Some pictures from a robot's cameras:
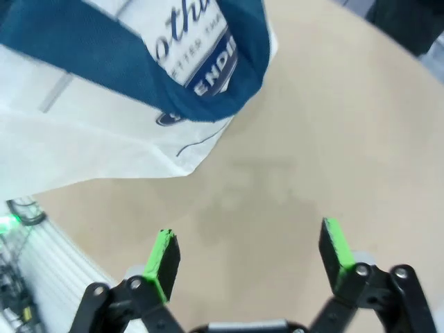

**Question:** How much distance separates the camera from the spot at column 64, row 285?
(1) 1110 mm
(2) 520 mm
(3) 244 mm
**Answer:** 2

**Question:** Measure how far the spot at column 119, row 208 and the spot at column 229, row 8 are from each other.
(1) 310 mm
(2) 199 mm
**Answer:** 1

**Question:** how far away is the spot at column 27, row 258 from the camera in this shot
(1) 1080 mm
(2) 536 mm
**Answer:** 2

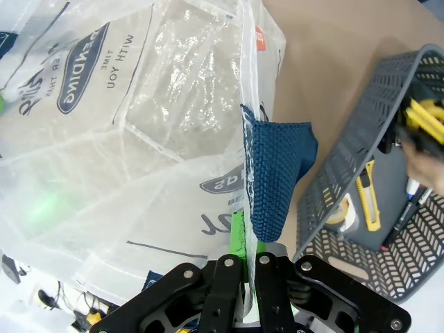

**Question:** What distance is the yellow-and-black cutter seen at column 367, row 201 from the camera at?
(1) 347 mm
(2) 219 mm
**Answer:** 1

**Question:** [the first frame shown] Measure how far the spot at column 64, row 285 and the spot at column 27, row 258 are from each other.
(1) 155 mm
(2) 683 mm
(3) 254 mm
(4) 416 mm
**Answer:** 1

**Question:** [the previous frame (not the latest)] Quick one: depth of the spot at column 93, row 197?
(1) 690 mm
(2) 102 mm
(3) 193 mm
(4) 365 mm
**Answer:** 4

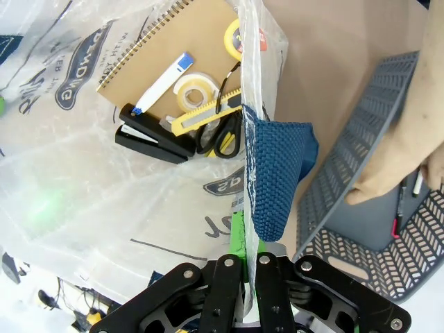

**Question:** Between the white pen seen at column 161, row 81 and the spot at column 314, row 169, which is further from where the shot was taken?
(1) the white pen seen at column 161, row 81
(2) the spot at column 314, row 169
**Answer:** 2

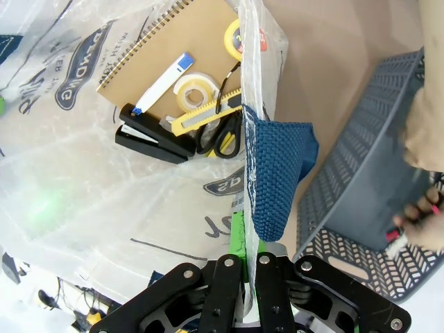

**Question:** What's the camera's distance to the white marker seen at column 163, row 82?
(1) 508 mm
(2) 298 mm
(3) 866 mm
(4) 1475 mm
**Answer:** 2

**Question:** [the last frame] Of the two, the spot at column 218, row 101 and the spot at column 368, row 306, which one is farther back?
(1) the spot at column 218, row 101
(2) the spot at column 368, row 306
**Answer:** 1

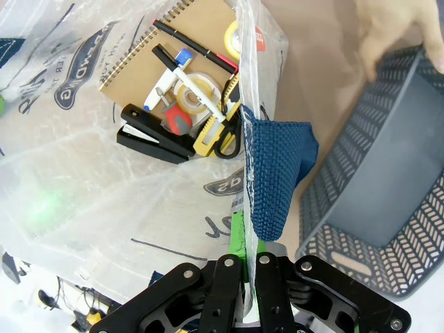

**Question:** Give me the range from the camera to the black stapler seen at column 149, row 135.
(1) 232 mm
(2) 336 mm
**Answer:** 2

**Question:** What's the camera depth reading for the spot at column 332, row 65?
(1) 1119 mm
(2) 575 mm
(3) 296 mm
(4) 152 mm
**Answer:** 3

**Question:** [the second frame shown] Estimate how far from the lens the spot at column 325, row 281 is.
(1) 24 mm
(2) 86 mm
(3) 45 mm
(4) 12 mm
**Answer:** 2

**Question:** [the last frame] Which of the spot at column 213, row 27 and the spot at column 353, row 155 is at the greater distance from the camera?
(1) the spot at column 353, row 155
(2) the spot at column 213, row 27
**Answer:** 2

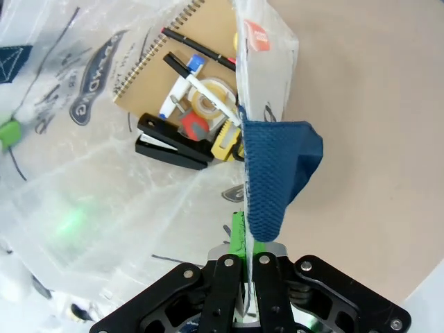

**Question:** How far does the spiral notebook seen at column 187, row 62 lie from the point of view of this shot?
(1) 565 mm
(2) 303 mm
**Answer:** 2

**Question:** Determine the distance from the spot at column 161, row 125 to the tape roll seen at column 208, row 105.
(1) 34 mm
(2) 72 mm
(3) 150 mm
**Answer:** 2

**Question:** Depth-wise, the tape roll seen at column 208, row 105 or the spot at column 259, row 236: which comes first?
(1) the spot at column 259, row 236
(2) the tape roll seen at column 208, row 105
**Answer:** 1

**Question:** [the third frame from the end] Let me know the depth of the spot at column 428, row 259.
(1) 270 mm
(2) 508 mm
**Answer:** 1

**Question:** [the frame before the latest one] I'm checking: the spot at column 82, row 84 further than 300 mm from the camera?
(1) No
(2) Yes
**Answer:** 2

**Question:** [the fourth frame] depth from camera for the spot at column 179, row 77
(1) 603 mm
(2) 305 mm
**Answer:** 2

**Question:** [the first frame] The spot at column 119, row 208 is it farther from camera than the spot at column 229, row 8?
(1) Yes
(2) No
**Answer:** 1

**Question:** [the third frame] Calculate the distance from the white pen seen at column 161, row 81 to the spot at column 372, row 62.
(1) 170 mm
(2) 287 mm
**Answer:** 2

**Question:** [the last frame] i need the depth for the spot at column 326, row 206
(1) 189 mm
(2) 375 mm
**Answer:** 2

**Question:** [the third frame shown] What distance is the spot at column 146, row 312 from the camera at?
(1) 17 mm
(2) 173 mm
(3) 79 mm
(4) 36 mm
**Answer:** 3

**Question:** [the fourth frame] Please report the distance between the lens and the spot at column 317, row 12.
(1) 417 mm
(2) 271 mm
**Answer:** 2

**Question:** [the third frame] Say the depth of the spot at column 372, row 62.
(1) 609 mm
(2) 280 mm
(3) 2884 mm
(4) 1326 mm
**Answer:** 2

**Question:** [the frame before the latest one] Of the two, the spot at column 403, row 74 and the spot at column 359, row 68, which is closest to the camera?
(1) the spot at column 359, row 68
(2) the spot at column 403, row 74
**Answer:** 2

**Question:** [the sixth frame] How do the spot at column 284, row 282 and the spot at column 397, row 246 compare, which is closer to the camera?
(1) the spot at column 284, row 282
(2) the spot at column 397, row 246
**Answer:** 1

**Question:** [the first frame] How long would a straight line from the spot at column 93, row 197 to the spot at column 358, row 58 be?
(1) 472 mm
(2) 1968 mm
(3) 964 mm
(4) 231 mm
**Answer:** 1

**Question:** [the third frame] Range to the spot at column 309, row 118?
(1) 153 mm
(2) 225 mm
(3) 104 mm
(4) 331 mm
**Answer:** 4

